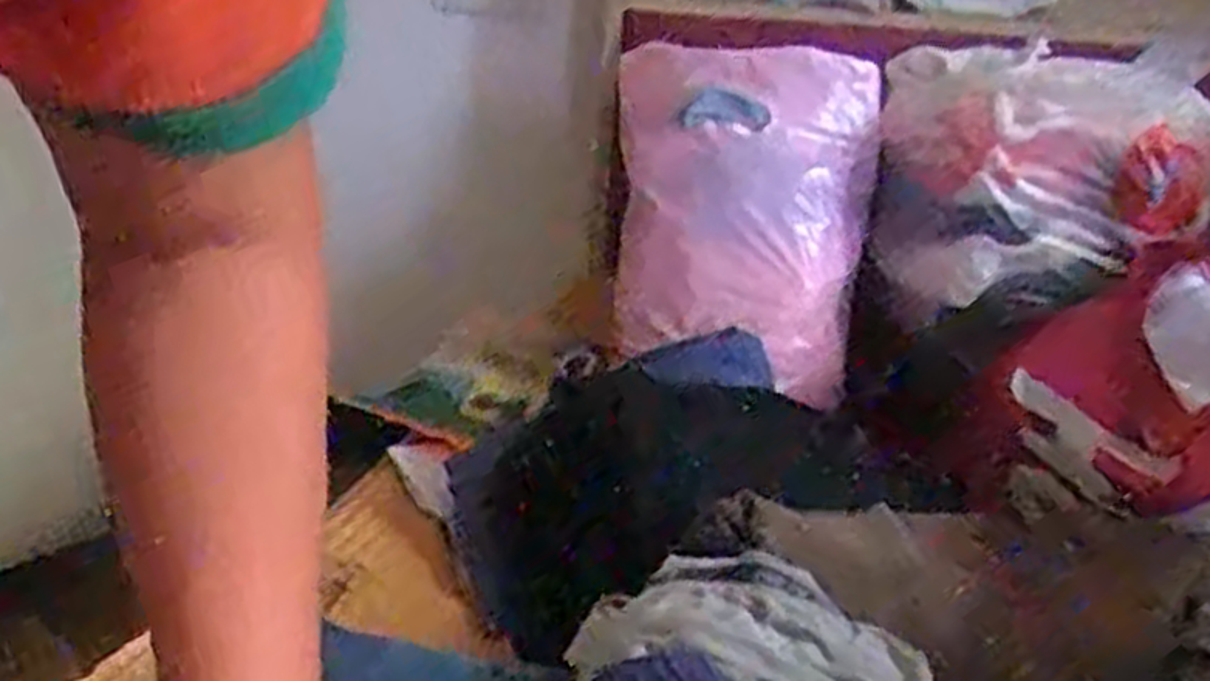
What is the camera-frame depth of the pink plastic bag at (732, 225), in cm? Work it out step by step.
Edges: (806, 46), (808, 406)
True size across the line of sight: about 29.2 cm
Size in the image = sqrt((808 - 806)^2 + (406 - 46)^2) = 360 px
Focal length: about 1240 px
Depth = focal length * true size / size in the image = 1240 * 29.2 / 360 = 100.6 cm
